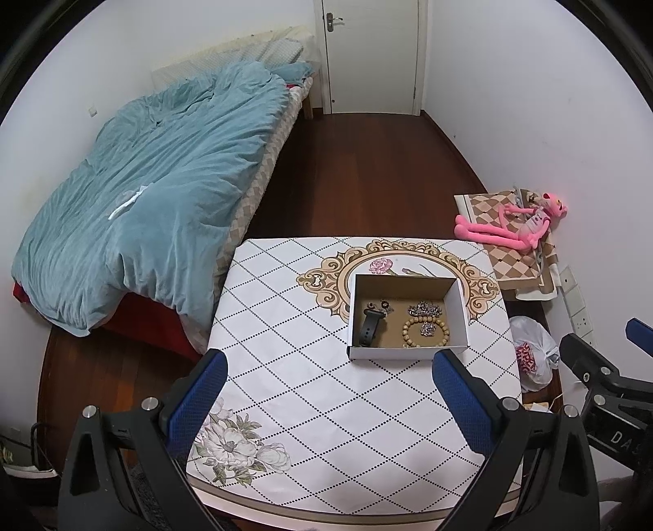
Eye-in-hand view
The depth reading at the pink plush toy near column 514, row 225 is 814 millimetres.
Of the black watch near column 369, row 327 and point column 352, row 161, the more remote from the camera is point column 352, row 161.
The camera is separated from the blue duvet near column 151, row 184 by 438 millimetres.
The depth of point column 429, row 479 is 264 millimetres.
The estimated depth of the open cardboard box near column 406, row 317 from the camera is 421 millimetres.
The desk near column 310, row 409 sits 348 millimetres from the camera.
